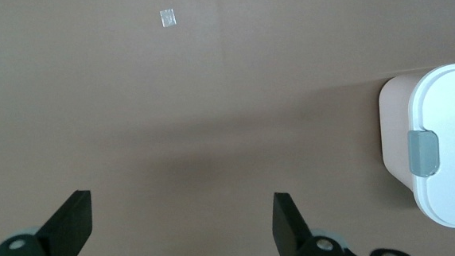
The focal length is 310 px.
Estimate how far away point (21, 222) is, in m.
0.59
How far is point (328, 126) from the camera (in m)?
0.57
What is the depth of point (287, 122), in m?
0.57
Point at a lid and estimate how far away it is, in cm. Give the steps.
Location: (433, 97)
Opposite edges: (431, 71), (431, 218)
Apparent span = 218 - 71 = 147 px
Real span ~ 21.1 cm
Distance from the camera = focal length * real span / apparent span = 310 * 21.1 / 147 = 44.5 cm
